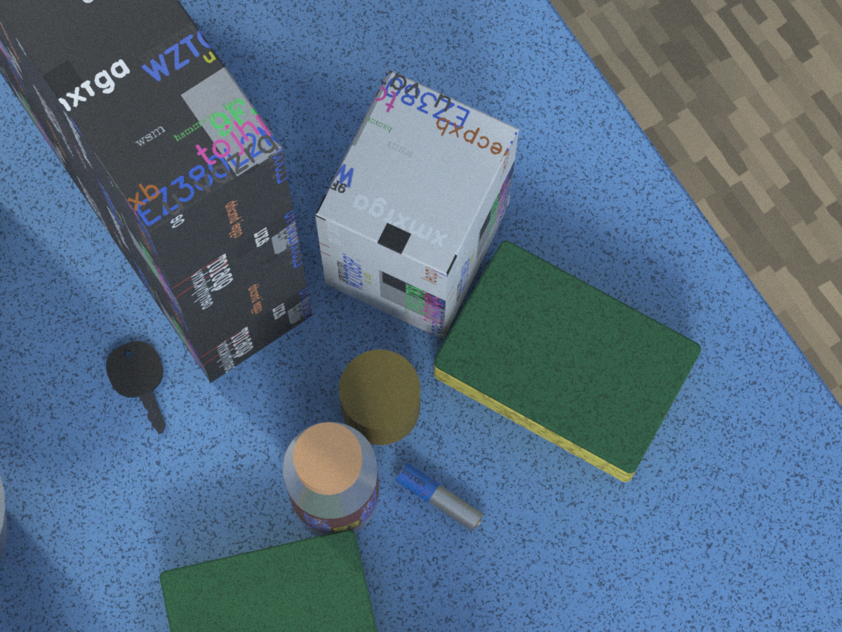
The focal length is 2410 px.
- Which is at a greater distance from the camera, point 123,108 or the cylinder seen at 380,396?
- the cylinder seen at 380,396
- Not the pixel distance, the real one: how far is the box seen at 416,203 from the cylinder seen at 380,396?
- ~111 mm
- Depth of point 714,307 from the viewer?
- ~1173 mm
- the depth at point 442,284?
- ~1065 mm
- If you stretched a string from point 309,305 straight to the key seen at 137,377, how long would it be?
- ~91 mm
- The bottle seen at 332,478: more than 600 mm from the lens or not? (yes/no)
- yes
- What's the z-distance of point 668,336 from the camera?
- ~1137 mm
